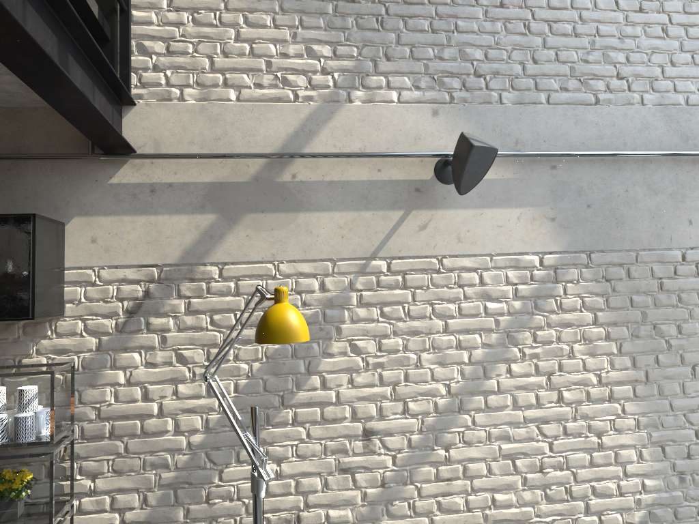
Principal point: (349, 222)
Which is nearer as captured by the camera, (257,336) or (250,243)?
(257,336)

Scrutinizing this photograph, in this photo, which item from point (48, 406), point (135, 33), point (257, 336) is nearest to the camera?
point (257, 336)

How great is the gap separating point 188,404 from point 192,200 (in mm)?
945

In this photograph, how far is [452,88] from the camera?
3139mm

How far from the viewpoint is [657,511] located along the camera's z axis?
3.08 metres

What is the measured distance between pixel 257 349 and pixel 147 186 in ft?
3.05

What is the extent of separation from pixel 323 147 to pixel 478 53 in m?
0.98

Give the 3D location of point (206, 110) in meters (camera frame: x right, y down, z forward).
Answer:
(-0.69, -0.54, 2.93)

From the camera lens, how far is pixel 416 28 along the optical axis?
314 centimetres

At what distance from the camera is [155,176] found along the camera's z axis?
9.39ft

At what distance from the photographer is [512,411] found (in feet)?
9.91

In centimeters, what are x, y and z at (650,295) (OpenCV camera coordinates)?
(159, 38, 320)

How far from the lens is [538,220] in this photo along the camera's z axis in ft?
10.3

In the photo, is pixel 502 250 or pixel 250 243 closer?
pixel 250 243

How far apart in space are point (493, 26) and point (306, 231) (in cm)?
148

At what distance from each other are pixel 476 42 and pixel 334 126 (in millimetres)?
892

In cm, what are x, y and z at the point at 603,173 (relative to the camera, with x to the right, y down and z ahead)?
(136, -26, 322)

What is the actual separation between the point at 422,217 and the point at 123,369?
1.59 m

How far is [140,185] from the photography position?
2847 mm

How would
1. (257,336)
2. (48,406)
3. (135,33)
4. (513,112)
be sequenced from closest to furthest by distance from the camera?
(257,336) → (48,406) → (135,33) → (513,112)

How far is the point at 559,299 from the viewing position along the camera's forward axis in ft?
10.2

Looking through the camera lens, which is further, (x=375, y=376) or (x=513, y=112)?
(x=513, y=112)

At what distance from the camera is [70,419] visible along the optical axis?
2.68 meters
